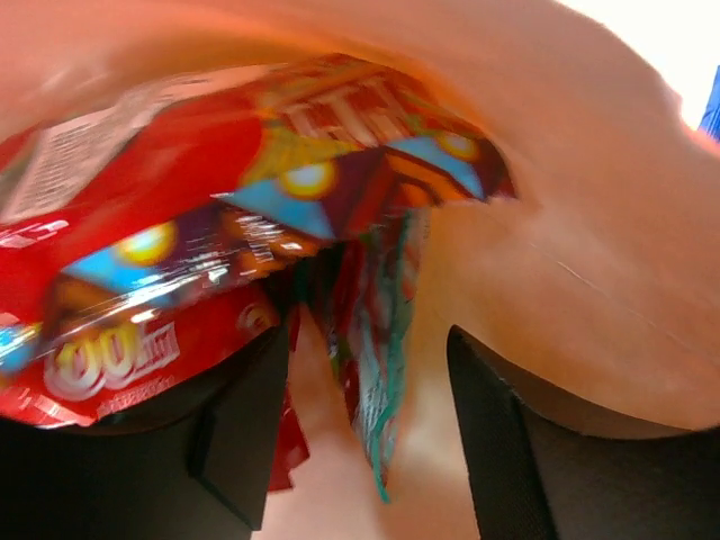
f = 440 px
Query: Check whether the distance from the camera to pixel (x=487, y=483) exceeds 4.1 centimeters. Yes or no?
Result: yes
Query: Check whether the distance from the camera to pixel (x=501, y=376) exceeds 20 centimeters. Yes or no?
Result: no
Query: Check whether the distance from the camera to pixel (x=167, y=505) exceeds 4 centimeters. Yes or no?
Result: yes
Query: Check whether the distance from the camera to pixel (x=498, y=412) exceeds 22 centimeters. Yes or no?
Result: no
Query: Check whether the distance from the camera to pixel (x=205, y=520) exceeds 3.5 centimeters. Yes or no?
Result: yes
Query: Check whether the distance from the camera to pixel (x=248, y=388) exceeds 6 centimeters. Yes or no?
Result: yes
